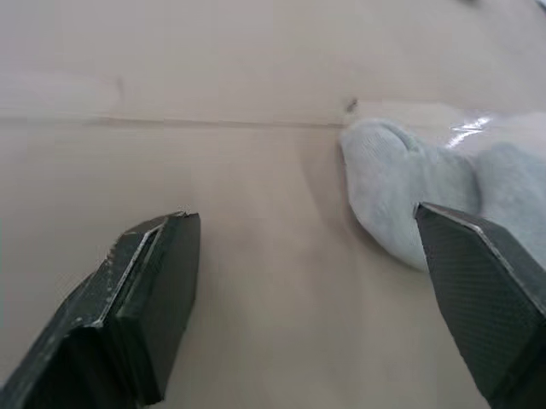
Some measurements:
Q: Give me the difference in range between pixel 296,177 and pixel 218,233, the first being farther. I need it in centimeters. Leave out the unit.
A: 3.0
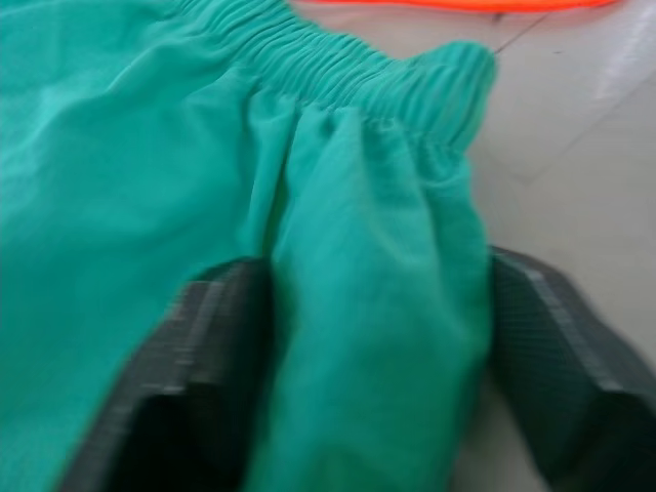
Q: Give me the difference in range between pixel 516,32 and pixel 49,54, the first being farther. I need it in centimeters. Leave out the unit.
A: 2.1
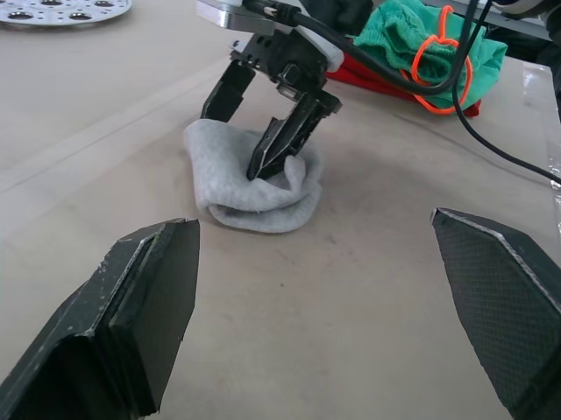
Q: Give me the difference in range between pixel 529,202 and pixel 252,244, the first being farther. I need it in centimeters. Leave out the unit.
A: 7.2
